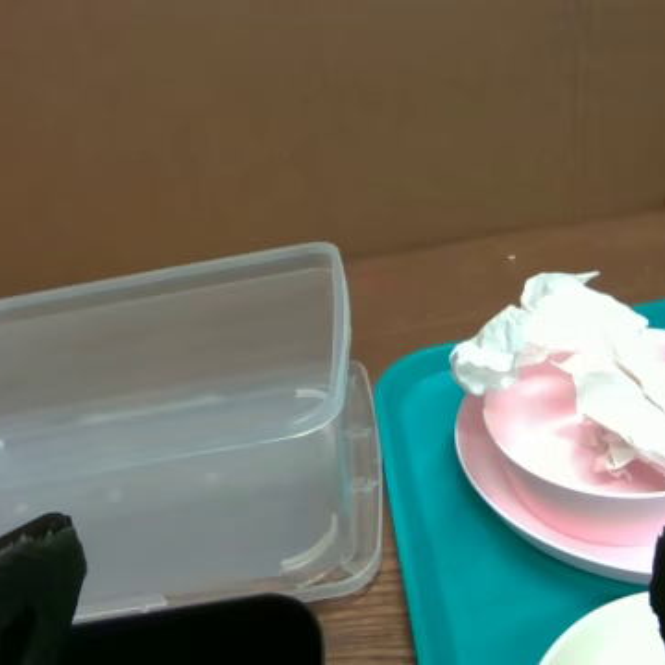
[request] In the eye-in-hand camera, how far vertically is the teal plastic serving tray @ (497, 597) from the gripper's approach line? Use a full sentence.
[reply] According to the wrist camera, the teal plastic serving tray @ (497, 597) sits relative to the claw's center line at 14.6 centimeters down.
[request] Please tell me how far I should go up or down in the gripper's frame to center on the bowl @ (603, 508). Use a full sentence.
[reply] In the end effector's frame, the vertical correction needed to align with the bowl @ (603, 508) is 9.6 centimeters down.
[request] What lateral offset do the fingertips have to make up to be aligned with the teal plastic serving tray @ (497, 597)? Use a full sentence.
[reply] Laterally, the teal plastic serving tray @ (497, 597) lies away from the gripper tips by 5.7 centimeters to the right.
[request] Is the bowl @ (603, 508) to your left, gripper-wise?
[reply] No.
